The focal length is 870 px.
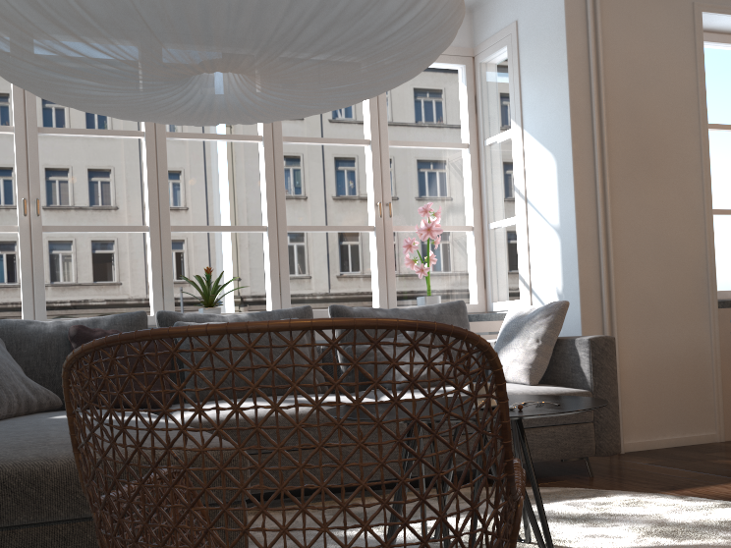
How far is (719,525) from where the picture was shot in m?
2.90

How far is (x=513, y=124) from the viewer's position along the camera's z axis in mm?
5335

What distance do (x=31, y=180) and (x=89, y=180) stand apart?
56.0 meters

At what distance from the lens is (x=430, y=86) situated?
55.6 meters

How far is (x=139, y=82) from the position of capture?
97.3 inches

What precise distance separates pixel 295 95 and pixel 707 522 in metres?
1.97

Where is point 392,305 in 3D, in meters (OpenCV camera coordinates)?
(0.16, 0.20, 5.36)

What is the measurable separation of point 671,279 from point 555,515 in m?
2.29

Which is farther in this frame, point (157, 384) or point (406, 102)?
point (406, 102)

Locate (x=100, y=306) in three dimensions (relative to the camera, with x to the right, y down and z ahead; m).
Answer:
(-17.68, 2.18, 57.20)

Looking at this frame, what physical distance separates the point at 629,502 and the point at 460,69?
1283 inches

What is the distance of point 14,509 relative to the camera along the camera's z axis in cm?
212

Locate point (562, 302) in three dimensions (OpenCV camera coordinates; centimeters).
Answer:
(95, 14, 427)

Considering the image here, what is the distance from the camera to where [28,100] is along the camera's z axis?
4.62 metres

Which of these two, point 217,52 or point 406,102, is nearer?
point 217,52

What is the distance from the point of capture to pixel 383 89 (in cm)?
288

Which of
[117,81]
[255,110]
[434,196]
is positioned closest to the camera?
[117,81]

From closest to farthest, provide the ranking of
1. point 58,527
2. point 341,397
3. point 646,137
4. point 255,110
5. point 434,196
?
point 58,527 → point 255,110 → point 341,397 → point 646,137 → point 434,196

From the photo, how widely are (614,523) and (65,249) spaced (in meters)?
58.3

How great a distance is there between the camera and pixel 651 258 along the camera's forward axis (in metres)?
4.98

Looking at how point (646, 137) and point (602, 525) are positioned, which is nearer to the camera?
point (602, 525)

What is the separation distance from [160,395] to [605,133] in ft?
9.13

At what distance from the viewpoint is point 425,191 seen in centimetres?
5508
